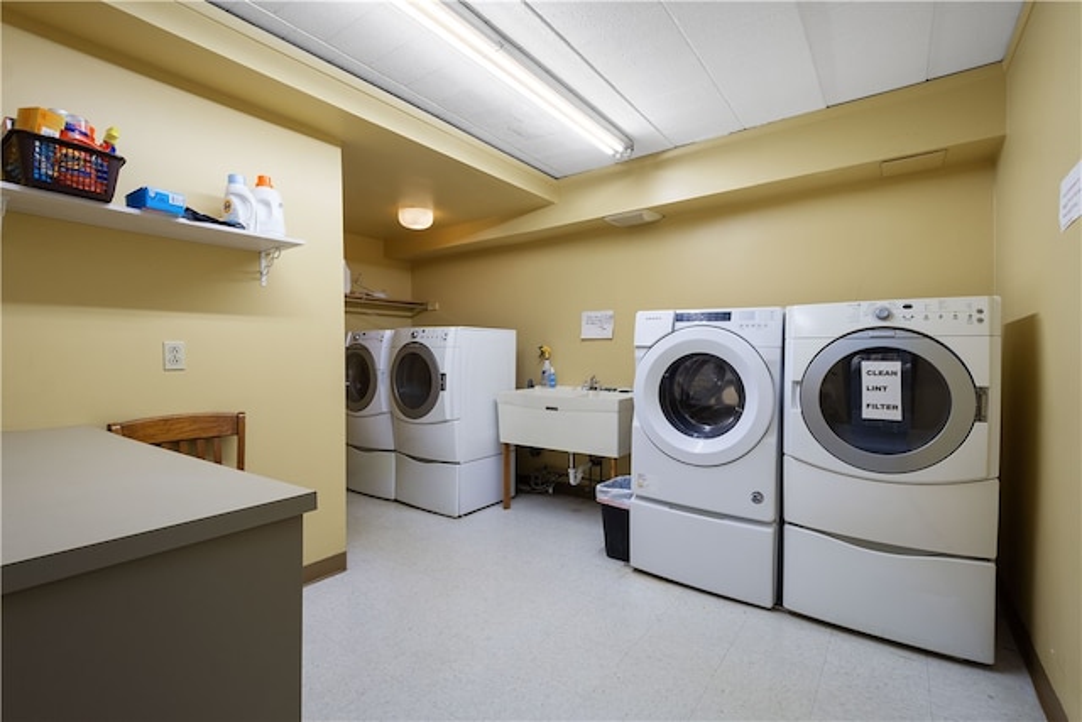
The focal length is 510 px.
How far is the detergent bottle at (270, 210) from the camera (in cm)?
202.5
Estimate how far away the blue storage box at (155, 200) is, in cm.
165.5
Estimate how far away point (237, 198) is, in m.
1.951
